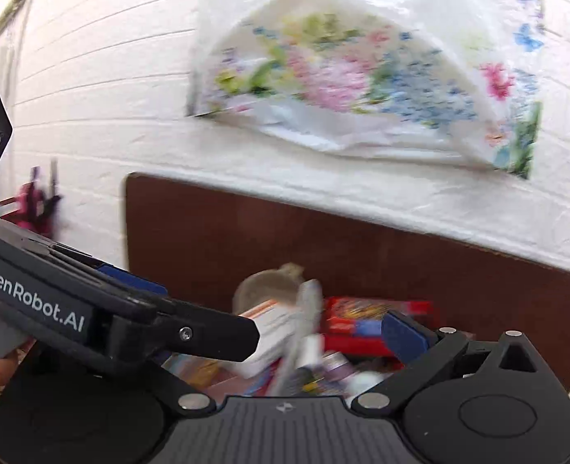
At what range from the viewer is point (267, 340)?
10.64 inches

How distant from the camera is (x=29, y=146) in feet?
1.88

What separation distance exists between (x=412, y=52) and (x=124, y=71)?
46.8 cm

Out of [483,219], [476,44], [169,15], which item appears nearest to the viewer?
[476,44]

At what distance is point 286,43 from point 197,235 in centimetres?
29.9

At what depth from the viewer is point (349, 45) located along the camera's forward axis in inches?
11.08

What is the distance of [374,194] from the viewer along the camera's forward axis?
0.38 metres

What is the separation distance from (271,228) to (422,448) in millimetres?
376

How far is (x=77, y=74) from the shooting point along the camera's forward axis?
18.66 inches

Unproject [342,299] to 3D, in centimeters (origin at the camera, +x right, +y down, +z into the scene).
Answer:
(7.2, 8.4, 37.3)

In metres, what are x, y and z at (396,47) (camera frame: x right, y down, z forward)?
(0.114, -0.190, 0.259)

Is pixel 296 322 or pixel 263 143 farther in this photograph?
pixel 263 143

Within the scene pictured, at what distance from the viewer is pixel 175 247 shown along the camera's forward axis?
472 mm

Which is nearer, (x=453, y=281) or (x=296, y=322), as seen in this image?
(x=296, y=322)

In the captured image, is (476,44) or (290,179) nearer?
(476,44)

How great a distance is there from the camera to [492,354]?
0.07 meters

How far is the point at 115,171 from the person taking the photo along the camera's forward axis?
0.49 metres

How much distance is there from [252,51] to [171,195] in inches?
9.79

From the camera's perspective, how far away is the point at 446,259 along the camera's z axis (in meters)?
0.35

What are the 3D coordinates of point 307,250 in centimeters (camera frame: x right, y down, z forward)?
(3.0, 2.5, 40.2)

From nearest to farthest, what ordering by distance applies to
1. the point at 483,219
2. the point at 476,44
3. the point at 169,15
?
the point at 476,44, the point at 483,219, the point at 169,15

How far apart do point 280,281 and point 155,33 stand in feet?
1.48

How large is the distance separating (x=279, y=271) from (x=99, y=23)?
0.61m
